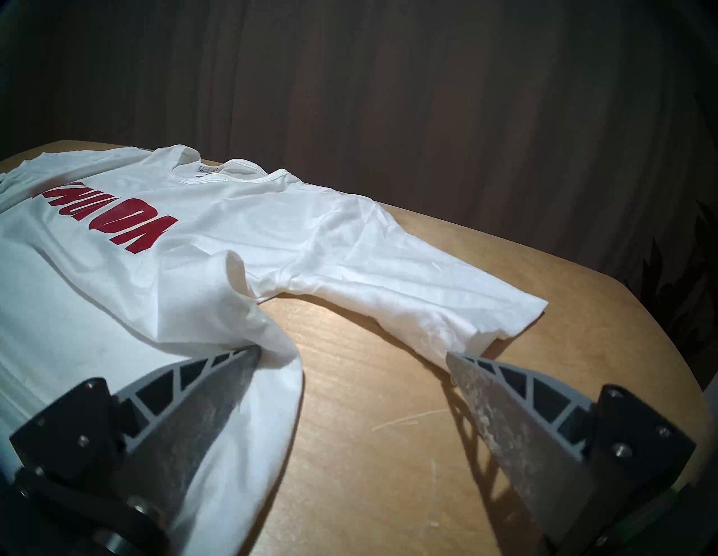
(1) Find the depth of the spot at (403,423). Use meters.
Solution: 0.107 m.
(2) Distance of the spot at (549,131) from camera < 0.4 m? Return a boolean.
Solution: False
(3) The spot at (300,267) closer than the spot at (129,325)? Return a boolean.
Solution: False
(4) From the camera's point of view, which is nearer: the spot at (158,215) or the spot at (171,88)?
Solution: The spot at (158,215).
